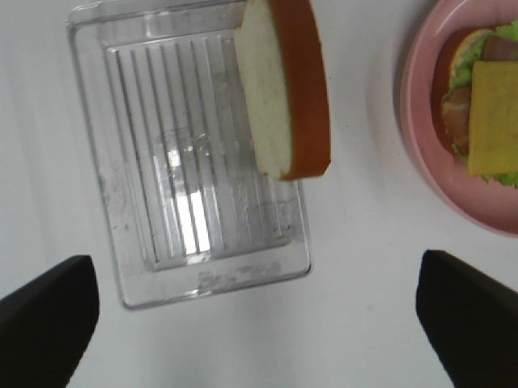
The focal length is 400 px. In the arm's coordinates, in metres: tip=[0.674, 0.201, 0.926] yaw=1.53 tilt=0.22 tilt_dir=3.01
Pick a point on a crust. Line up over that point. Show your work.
Crust: at (294, 19)
Where the gripper would land: (246, 180)
Offset right in the image ≈ 0.017 m
Offset up in the image ≈ 0.094 m
Image right, in the arm's axes = (cos(yaw), sin(yaw)) = (cos(1.53), sin(1.53)) = (0.041, 0.999)
Image up, in the arm's axes = (-sin(yaw), cos(yaw)) = (-0.999, 0.041)
Move = offset right × image right + offset up × image up = 0.017 × (0.041, 0.999) + 0.094 × (-0.999, 0.041) = (-0.093, 0.021) m
Goal = tip + move = (0.674, 0.201) + (-0.093, 0.021) = (0.581, 0.222) m
Length of the move = √((-0.093)² + 0.021²) = 0.095 m
Lined up before the move (within 0.02 m)? 0.095 ≥ 0.02, so no
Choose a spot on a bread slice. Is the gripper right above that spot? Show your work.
Bread slice: at (276, 40)
Where the gripper would land: (246, 180)
Offset right in the image ≈ 0.010 m
Offset up in the image ≈ 0.084 m
Image right, in the arm's axes = (cos(yaw), sin(yaw)) = (cos(1.53), sin(1.53)) = (0.041, 0.999)
Image up, in the arm's axes = (-sin(yaw), cos(yaw)) = (-0.999, 0.041)
Move = offset right × image right + offset up × image up = 0.010 × (0.041, 0.999) + 0.084 × (-0.999, 0.041) = (-0.084, 0.013) m
Goal = tip + move = (0.674, 0.201) + (-0.084, 0.013) = (0.590, 0.214) m
Length of the move = √((-0.084)² + 0.013²) = 0.085 m
Lined up (within 0.02 m)? 0.085 ≥ 0.02, so no
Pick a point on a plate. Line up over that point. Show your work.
Plate: at (490, 204)
Where the gripper would land: (246, 180)
Offset right in the image ≈ 0.196 m
Offset up in the image ≈ -0.015 m
Image right, in the arm's axes = (cos(yaw), sin(yaw)) = (cos(1.53), sin(1.53)) = (0.041, 0.999)
Image up, in the arm's axes = (-sin(yaw), cos(yaw)) = (-0.999, 0.041)
Move = offset right × image right + offset up × image up = 0.196 × (0.041, 0.999) + (-0.015) × (-0.999, 0.041) = (0.023, 0.195) m
Goal = tip + move = (0.674, 0.201) + (0.023, 0.195) = (0.697, 0.396) m
Length of the move = √(0.023² + 0.195²) = 0.196 m
Lined up before the move (within 0.02 m)? 0.196 ≥ 0.02, so no
